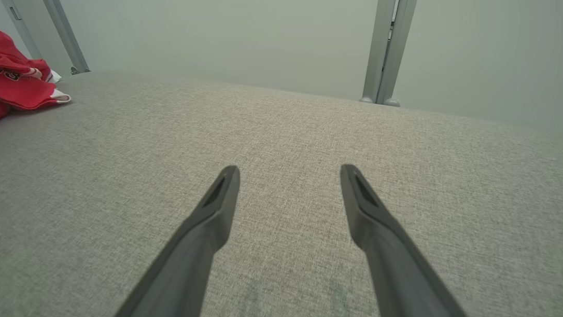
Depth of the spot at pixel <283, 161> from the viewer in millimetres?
232

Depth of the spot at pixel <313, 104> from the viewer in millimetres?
326

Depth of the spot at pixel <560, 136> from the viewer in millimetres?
269

